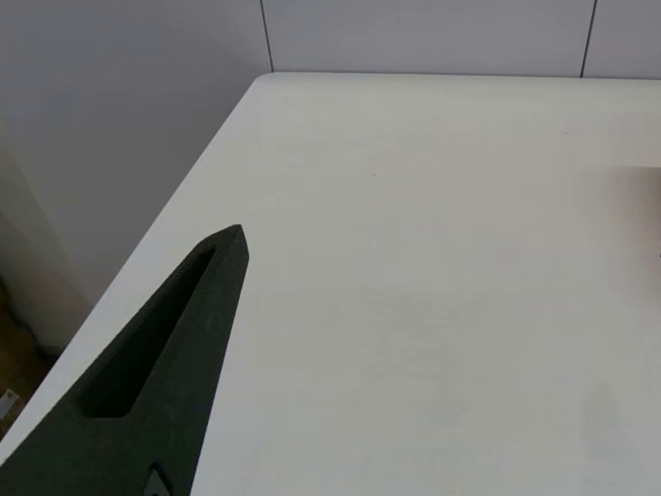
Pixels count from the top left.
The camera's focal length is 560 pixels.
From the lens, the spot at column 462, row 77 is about 696 mm away.
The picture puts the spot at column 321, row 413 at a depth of 331 mm.
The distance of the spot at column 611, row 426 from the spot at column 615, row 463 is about 24 mm.
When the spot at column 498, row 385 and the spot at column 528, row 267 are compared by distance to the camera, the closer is the spot at column 498, row 385.
